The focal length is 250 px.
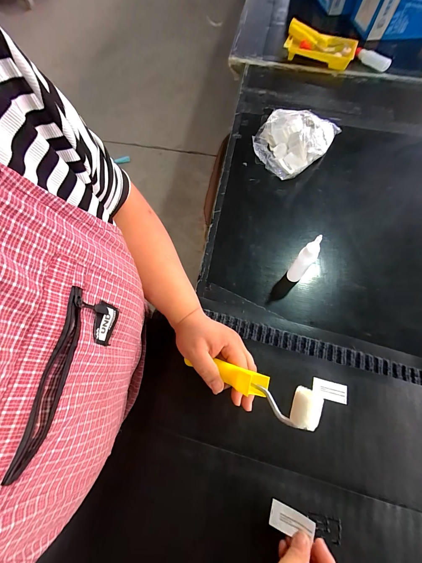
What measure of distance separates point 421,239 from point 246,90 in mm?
575

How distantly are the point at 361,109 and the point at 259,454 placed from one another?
82.3cm

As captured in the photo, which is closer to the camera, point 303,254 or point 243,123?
point 303,254

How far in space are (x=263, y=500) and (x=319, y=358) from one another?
20.1cm

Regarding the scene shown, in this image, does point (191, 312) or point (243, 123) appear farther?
point (243, 123)

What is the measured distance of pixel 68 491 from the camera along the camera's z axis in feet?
0.69

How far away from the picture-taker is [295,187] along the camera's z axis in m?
0.56

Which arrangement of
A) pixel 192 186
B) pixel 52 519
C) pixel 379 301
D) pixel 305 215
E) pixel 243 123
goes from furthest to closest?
1. pixel 192 186
2. pixel 243 123
3. pixel 305 215
4. pixel 379 301
5. pixel 52 519

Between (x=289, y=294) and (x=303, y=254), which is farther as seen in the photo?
(x=289, y=294)

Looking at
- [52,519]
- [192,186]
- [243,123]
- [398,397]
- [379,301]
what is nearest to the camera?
[52,519]

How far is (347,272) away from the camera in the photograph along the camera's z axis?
18.63 inches

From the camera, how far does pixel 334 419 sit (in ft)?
1.18

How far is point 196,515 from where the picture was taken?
31.3cm

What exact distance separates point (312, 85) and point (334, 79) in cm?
6.2

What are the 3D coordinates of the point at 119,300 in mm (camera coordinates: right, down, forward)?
(-92, 19, 252)

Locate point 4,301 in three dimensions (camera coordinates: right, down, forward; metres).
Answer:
(-0.131, 0.013, 0.159)

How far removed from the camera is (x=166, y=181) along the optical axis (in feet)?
5.66

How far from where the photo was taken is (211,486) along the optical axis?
12.81 inches

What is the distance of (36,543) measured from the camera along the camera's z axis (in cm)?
20.0

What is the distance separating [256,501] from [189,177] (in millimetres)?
1686

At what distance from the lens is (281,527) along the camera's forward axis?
11.55 inches

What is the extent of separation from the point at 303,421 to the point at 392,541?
23.3 cm

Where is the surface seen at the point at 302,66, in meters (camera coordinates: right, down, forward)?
(0.260, -0.608, 0.711)
